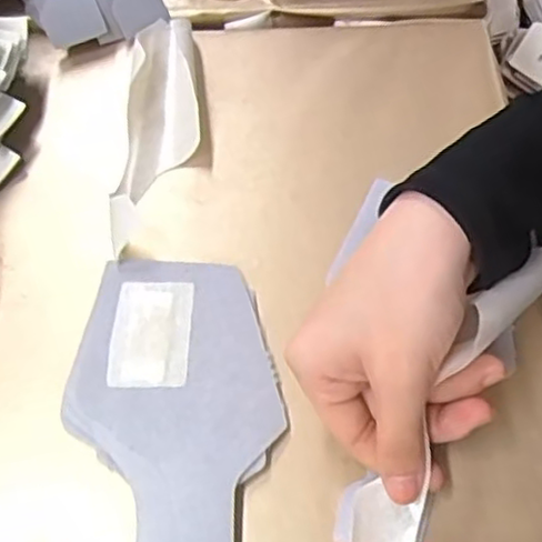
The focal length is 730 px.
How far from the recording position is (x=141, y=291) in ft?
1.194

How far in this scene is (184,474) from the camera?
1.049 feet

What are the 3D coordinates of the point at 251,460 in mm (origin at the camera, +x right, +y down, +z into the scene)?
(-8, 81, 324)

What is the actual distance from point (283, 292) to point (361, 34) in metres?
0.194

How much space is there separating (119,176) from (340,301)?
7.22 inches

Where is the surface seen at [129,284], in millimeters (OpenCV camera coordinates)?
(-70, 6, 366)

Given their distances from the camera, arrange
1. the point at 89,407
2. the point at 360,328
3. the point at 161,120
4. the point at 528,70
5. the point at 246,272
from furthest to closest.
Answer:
the point at 528,70
the point at 161,120
the point at 246,272
the point at 89,407
the point at 360,328

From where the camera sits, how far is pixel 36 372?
36.2 centimetres

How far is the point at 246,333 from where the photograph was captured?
0.354 meters

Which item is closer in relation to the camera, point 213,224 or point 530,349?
point 530,349

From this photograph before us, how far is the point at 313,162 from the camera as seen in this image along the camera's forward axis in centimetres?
41.3

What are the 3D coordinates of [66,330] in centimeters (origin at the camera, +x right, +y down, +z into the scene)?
(-10.3, 2.9, 37.4)

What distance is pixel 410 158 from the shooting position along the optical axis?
41.4 cm

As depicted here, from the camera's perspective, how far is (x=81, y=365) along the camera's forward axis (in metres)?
0.348

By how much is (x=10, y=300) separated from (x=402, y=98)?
0.251 metres

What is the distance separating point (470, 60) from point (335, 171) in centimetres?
11.9

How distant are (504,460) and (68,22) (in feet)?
1.146

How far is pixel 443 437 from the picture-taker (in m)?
0.313

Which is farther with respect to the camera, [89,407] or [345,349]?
[89,407]

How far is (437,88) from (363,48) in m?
0.056

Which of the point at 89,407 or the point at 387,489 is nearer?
the point at 387,489

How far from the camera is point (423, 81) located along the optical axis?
0.442 metres

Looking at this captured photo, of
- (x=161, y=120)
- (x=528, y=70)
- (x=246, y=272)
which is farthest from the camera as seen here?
(x=528, y=70)
